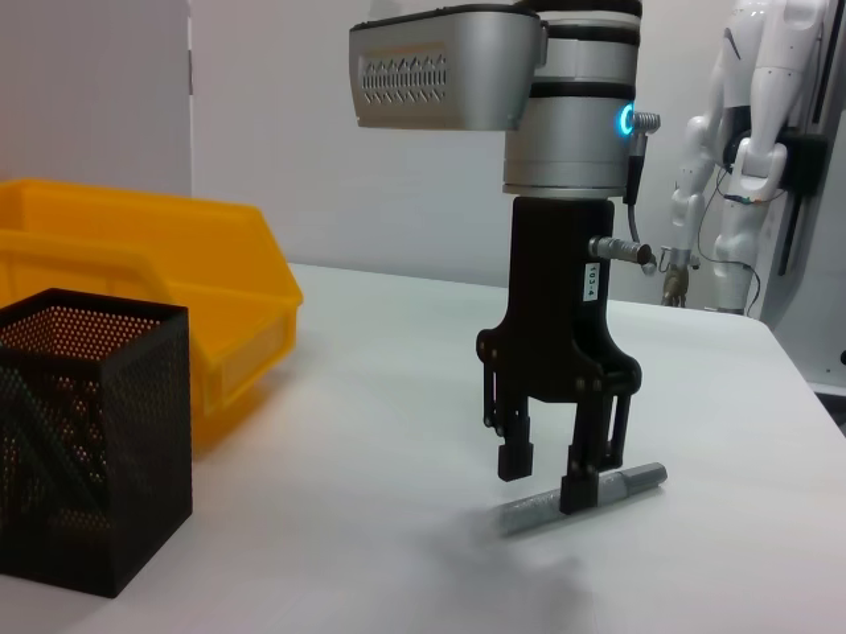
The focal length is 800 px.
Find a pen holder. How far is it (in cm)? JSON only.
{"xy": [83, 451], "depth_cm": 32.3}
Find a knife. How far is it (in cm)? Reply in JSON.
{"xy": [621, 482], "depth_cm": 44.6}
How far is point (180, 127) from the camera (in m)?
0.826
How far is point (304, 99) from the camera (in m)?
0.826
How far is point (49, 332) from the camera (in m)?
0.387
